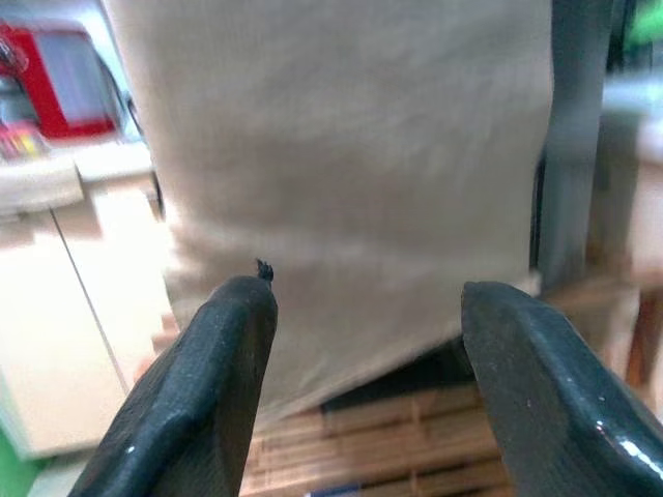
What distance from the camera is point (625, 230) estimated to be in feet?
1.770

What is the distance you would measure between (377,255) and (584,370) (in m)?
0.337

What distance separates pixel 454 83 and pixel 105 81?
1.092 meters

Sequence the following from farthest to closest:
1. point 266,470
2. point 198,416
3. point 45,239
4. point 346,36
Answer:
point 45,239, point 266,470, point 346,36, point 198,416

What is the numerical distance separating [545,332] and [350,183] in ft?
0.994

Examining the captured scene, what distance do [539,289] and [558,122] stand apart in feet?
0.587

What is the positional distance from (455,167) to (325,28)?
15.8 cm

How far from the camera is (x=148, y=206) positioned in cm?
85.3

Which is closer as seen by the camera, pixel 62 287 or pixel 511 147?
pixel 511 147

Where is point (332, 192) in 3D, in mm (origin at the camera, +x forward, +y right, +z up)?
(365, -1, 52)

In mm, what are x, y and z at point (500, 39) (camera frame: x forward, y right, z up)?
(335, 134, 171)

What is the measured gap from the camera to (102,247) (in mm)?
873

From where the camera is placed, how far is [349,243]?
15.33 inches

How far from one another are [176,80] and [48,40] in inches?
37.17

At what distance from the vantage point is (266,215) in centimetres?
36.5

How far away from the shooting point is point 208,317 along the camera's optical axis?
0.240 ft

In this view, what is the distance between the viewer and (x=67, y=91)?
1009mm

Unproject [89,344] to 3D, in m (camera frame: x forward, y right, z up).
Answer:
(0.948, -0.548, -0.205)

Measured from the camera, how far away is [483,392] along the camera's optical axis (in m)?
0.093

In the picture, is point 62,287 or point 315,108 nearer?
point 315,108

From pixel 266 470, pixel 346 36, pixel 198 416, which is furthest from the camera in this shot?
pixel 266 470

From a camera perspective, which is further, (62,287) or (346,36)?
(62,287)

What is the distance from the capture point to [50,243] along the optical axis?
2.823 ft
